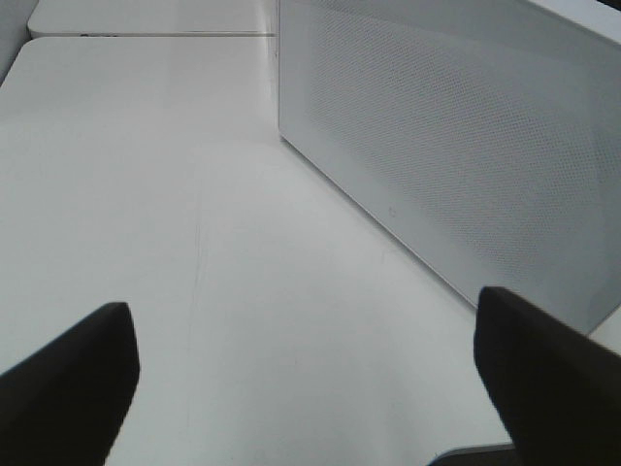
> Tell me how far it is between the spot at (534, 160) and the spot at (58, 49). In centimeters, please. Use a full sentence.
The vector from the spot at (534, 160) to the spot at (58, 49) has a length of 63.0cm.
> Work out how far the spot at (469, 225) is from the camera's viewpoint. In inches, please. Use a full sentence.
The distance from the camera to the spot at (469, 225) is 14.3in.
